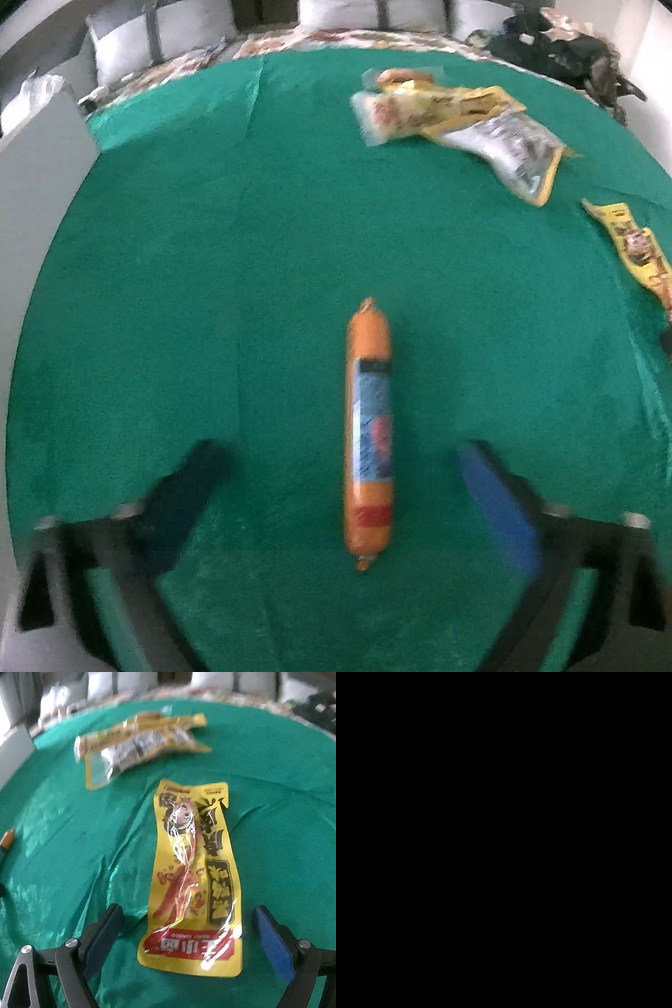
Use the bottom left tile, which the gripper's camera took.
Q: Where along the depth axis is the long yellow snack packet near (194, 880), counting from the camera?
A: 11 centimeters.
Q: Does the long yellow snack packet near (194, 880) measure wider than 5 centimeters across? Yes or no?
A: Yes.
